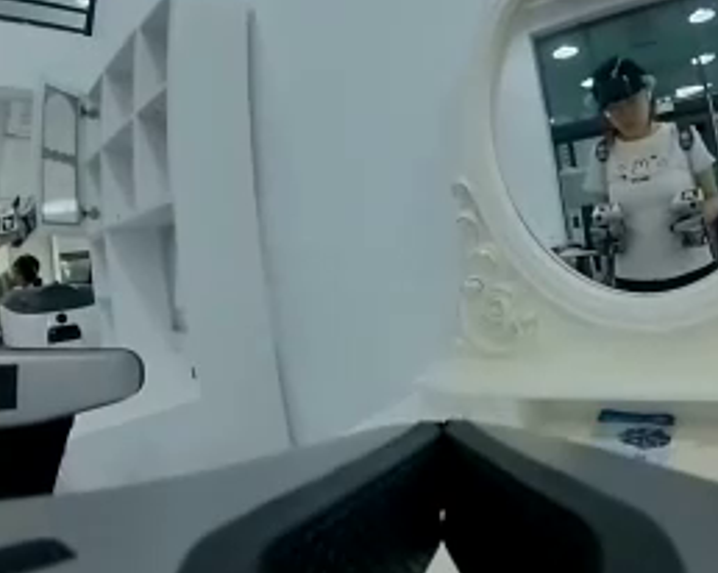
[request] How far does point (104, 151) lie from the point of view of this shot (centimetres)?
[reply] 150.9
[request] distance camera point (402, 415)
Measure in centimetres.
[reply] 78.1
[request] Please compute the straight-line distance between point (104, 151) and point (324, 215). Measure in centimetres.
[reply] 109.4
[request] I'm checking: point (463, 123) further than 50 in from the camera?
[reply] Nope
